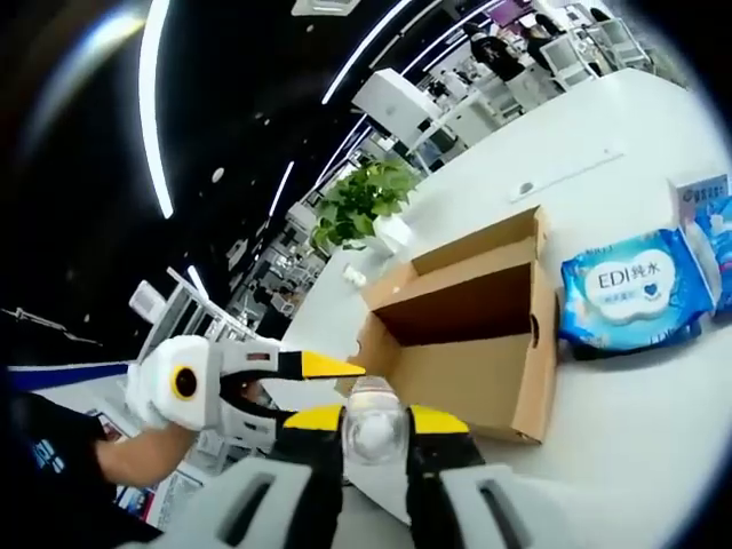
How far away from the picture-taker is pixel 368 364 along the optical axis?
395 millimetres

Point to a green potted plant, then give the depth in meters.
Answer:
(360,206), 0.670 meters

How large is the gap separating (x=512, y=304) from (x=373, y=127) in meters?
6.458

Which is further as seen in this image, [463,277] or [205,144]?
[205,144]

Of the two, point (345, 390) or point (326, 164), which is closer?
point (345, 390)

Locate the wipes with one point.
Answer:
(635, 286)

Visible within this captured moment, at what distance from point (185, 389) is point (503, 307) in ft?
1.053

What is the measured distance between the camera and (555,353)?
0.601 ft

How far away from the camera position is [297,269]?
20.662ft

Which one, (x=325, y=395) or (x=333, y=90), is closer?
(x=325, y=395)

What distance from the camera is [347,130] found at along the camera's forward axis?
5.348 metres

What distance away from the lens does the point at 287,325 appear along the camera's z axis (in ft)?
8.995

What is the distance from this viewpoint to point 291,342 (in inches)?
49.90

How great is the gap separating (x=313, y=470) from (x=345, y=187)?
70.0 cm

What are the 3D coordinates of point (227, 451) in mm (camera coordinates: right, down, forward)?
(-1401, 1476, 1584)

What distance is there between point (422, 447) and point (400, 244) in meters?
0.735

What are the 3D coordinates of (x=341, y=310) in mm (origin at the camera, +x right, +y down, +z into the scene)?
(-128, 61, 882)

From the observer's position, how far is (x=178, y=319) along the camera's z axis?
2.118 m

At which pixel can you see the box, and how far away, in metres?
(469,332), 0.324 metres

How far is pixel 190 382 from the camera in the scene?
5.06 inches
